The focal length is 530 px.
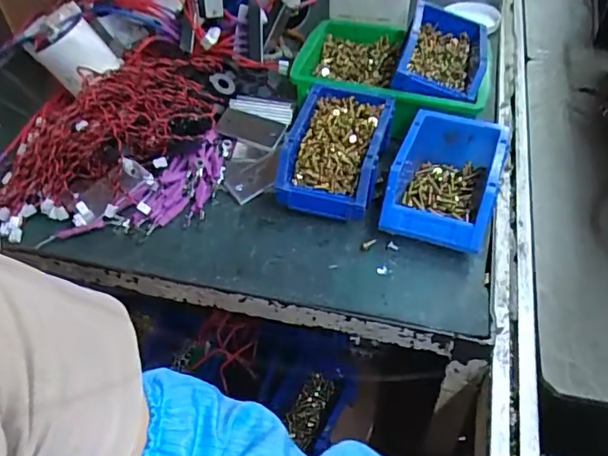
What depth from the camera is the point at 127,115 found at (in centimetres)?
61.6

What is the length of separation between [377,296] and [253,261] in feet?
0.442

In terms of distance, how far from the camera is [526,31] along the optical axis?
1.068 meters

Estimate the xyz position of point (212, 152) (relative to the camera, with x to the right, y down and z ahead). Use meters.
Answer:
(-0.114, -0.094, 0.673)

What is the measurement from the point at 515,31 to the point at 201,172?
80.1 cm

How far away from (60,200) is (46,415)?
0.420 m

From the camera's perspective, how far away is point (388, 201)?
0.561 metres

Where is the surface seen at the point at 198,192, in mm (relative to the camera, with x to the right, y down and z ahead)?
(-121, -41, 622)

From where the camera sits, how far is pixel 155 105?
667mm

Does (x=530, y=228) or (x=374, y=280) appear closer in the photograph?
(x=374, y=280)

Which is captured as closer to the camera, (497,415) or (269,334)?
(497,415)

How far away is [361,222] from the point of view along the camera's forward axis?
1.912ft

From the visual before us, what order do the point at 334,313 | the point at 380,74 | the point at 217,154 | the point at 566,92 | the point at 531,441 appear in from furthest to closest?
the point at 566,92 > the point at 380,74 > the point at 217,154 > the point at 334,313 > the point at 531,441

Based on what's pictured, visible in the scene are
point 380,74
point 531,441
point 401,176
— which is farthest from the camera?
point 380,74

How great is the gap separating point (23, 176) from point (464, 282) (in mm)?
491

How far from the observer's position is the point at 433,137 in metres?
0.625

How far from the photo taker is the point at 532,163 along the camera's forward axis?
70.8 cm

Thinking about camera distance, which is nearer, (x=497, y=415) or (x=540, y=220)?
(x=497, y=415)

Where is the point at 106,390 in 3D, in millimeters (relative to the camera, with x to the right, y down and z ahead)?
(-94, 78, 261)

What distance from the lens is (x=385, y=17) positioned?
2.691 ft

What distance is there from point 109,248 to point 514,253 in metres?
0.443

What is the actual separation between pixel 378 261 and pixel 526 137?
0.358 metres

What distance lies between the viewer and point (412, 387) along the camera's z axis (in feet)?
2.943
